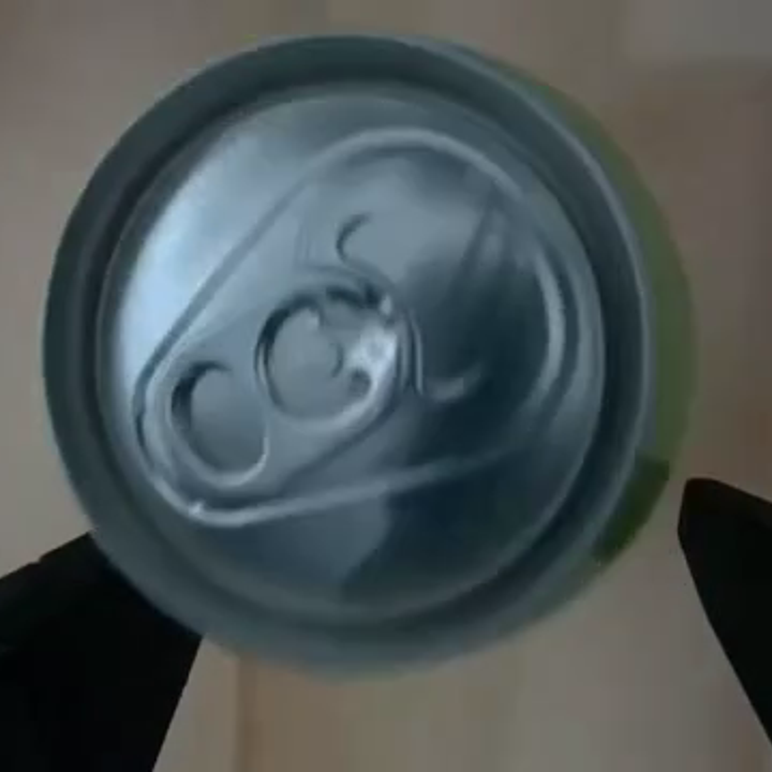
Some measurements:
Up or down in the image to point at the can at column 367, row 346? Format: JSON
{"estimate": "up"}
How far to the left or right of where the gripper is pointing is the can at column 367, row 346? (in centimetres) Format: JSON Count right as positive.
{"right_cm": -1.3}
